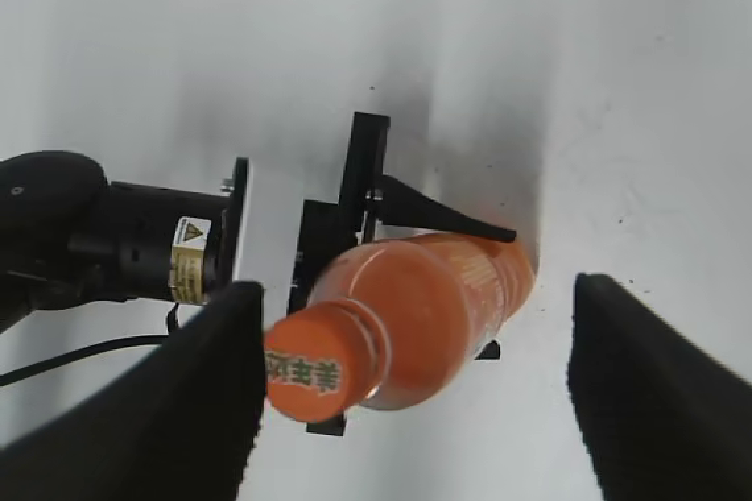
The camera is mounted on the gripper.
**sideways + vertical offset from gripper axis to the cap at (314, 367)
Use mm. Format: JSON Use signs: + is right and up.**
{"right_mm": -26, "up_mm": -36}

**In which direction and by how much should the end effector translate sideways to align with the bottle at (436, 297) in mm? Format: JSON Use signs: + is right.**
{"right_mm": 7}

**Tool tip moves 200 millimetres along its heading. Still short of the bottle at (436, 297) afterwards? Format: JSON**
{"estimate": false}

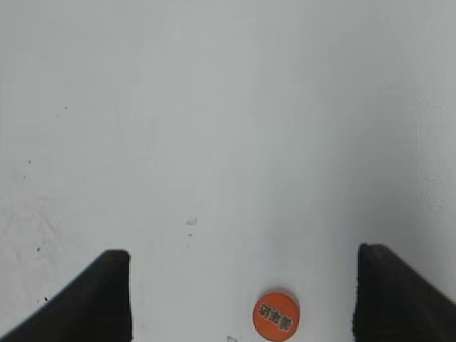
**sideways + vertical offset from gripper axis to the cap
Use mm. Format: JSON Positive means right and up.**
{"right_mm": 22, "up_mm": -127}

**Tool tip moves 70 millimetres along its heading. Still short of the cap afterwards? Format: JSON**
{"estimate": true}

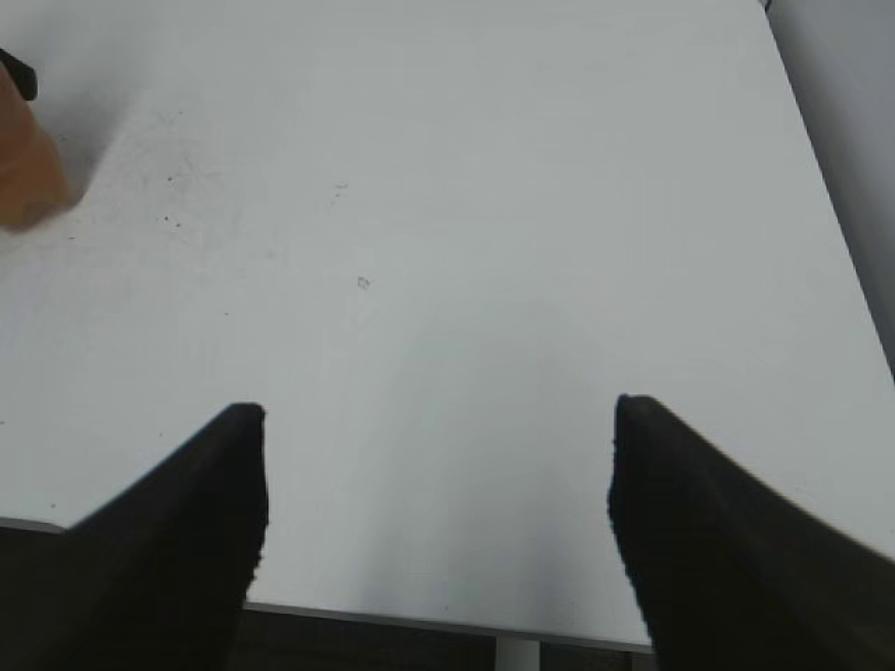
**Tool tip moves 120 millimetres along its heading. Still short of the bottle at (25, 160) afterwards? Format: JSON**
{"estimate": true}

